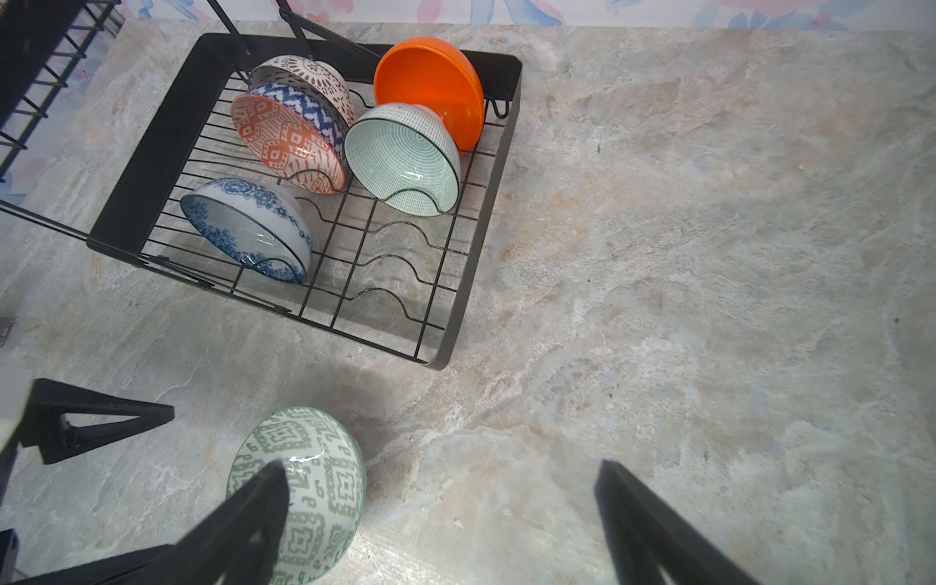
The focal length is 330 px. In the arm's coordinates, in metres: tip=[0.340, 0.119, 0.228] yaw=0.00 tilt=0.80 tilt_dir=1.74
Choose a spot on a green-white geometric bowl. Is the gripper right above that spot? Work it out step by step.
Green-white geometric bowl: pixel (300, 435)
Where the gripper would land: (481, 430)
Gap right in the picture ≈ -0.166 m
Gap up in the picture ≈ -0.003 m
Picture right, in the arm's axes = (cos(yaw), sin(yaw)) = (cos(0.00), sin(0.00)) = (1.000, 0.000)
Picture up, in the arm's axes = (-sin(yaw), cos(yaw)) = (0.000, 1.000)
Move = gap right × picture right + gap up × picture up = -0.166 × (1.000, 0.000) + (-0.003) × (0.000, 1.000) = (-0.166, -0.003) m
Target = tip + move = (0.340, 0.119) + (-0.166, -0.003) = (0.174, 0.116) m
Length of the move = √((-0.166)² + (-0.003)²) = 0.166 m
Lined up (within 0.02 m)? 0.166 ≥ 0.02, so no
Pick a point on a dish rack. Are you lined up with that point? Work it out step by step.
Dish rack: pixel (385, 291)
Where the gripper would land: (481, 430)
Gap right in the picture ≈ -0.096 m
Gap up in the picture ≈ 0.129 m
Picture right, in the arm's axes = (cos(yaw), sin(yaw)) = (cos(0.00), sin(0.00)) = (1.000, 0.000)
Picture up, in the arm's axes = (-sin(yaw), cos(yaw)) = (0.000, 1.000)
Move = gap right × picture right + gap up × picture up = -0.096 × (1.000, 0.000) + 0.129 × (0.000, 1.000) = (-0.096, 0.129) m
Target = tip + move = (0.340, 0.119) + (-0.096, 0.129) = (0.244, 0.248) m
Length of the move = √((-0.096)² + 0.129²) = 0.161 m
Lined up (within 0.02 m)? 0.161 ≥ 0.02, so no
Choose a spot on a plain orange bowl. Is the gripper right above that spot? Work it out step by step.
Plain orange bowl: pixel (427, 74)
Where the gripper would land: (481, 430)
Gap right in the picture ≈ -0.032 m
Gap up in the picture ≈ 0.292 m
Picture right, in the arm's axes = (cos(yaw), sin(yaw)) = (cos(0.00), sin(0.00)) = (1.000, 0.000)
Picture up, in the arm's axes = (-sin(yaw), cos(yaw)) = (0.000, 1.000)
Move = gap right × picture right + gap up × picture up = -0.032 × (1.000, 0.000) + 0.292 × (0.000, 1.000) = (-0.032, 0.292) m
Target = tip + move = (0.340, 0.119) + (-0.032, 0.292) = (0.308, 0.411) m
Length of the move = √((-0.032)² + 0.292²) = 0.294 m
Lined up (within 0.02 m)? 0.294 ≥ 0.02, so no
